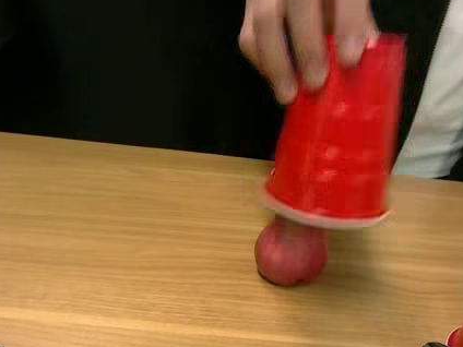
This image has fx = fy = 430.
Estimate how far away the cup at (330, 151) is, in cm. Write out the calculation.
Actual size ~ 10.4 cm
Endpoints: (323, 227), (340, 67)
Apparent size = sqrt((340 - 323)**2 + (227 - 67)**2) = 161 px
Depth = focal length * actual size / apparent size = 430 * 10.4 / 161 = 27.8 cm
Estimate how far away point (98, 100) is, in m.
0.670
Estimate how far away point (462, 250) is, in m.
0.452
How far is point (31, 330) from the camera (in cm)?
29.5
